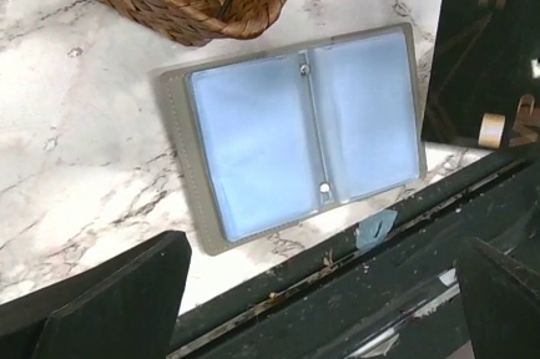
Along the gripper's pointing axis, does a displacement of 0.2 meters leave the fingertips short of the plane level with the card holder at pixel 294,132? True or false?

false

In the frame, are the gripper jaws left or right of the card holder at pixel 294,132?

right

